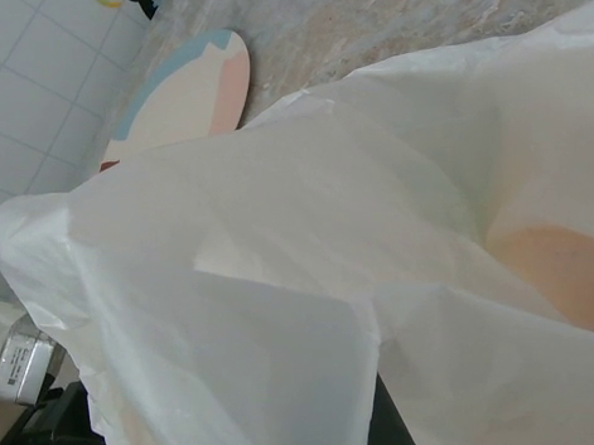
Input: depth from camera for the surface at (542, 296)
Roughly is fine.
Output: 21 centimetres
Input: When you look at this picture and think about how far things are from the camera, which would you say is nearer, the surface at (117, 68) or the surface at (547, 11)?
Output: the surface at (547, 11)
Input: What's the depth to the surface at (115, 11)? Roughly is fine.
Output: 77 centimetres
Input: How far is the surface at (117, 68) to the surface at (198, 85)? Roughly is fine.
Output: 31 centimetres
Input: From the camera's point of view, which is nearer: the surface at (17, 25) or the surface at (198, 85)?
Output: the surface at (198, 85)
